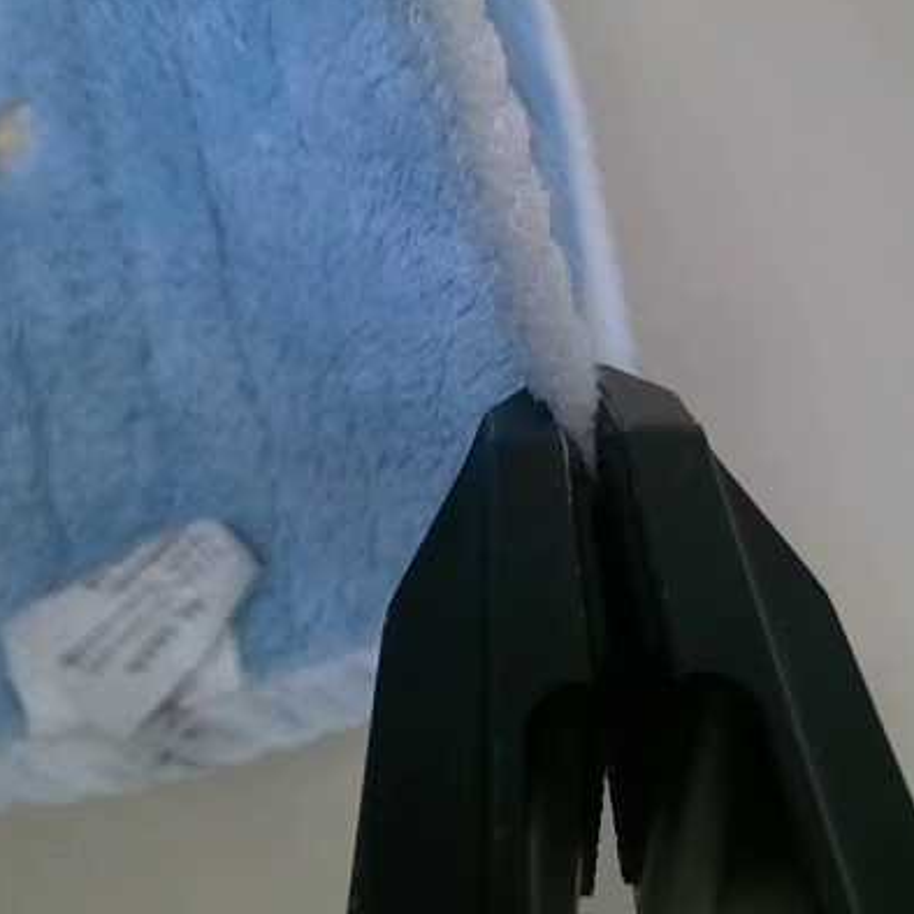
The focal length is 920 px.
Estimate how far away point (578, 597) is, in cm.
6.3
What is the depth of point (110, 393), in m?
0.12
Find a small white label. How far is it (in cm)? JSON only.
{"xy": [131, 641], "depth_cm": 11.0}
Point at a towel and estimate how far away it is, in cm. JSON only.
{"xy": [223, 161], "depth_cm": 12.4}
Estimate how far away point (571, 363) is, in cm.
9.1
